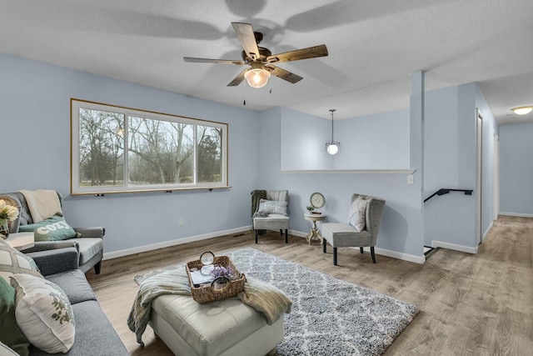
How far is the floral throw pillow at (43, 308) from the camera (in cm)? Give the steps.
Edge pixels: (42, 277), (42, 350)
Real size ≈ 31.7 cm
Apparent size = 350 - 277 = 73 px
Focal length ≈ 260 px
Depth = focal length · real size / apparent size = 260 · 31.7 / 73 = 112.9 cm
